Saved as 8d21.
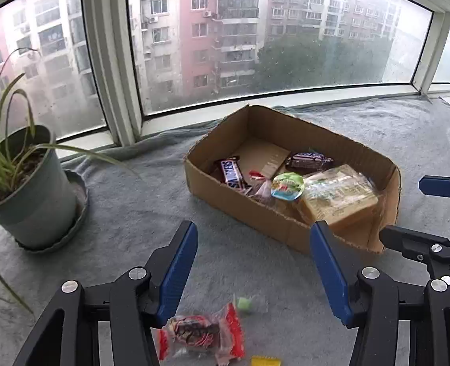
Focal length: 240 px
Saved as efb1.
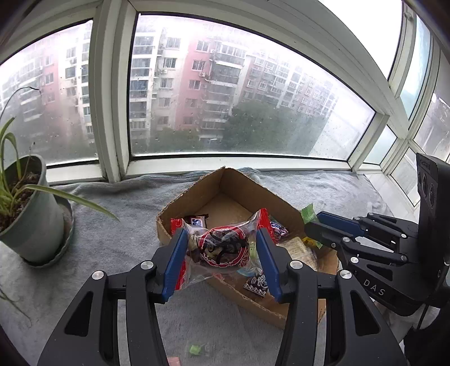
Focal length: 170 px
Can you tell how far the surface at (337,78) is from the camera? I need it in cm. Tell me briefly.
About 30.7 cm from the camera.
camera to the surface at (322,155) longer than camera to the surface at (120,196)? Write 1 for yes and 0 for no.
1
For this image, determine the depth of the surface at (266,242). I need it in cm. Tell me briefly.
The camera is 9.5 cm from the surface at (266,242).
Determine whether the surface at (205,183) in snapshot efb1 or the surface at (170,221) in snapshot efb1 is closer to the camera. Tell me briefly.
the surface at (170,221) in snapshot efb1
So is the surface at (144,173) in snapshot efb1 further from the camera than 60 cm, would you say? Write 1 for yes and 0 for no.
0
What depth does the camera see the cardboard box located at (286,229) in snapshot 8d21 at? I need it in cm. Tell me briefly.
The cardboard box located at (286,229) in snapshot 8d21 sits about 24.7 cm away.
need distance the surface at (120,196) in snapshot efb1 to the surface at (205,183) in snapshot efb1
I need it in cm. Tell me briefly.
Approximately 16.0 cm.
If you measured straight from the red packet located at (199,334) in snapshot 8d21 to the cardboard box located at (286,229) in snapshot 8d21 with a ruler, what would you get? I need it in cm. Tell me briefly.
Close to 13.8 cm.
